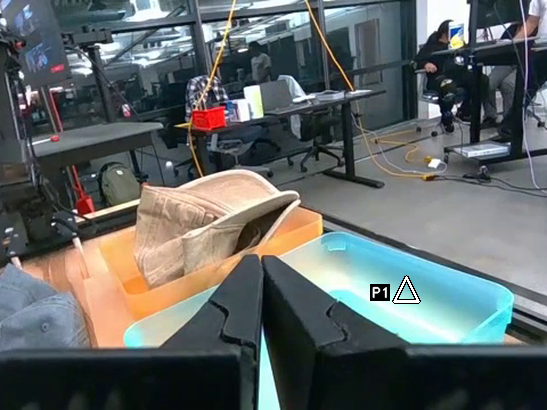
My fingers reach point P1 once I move 16 centimeters right, 15 centimeters down and 21 centimeters forward.
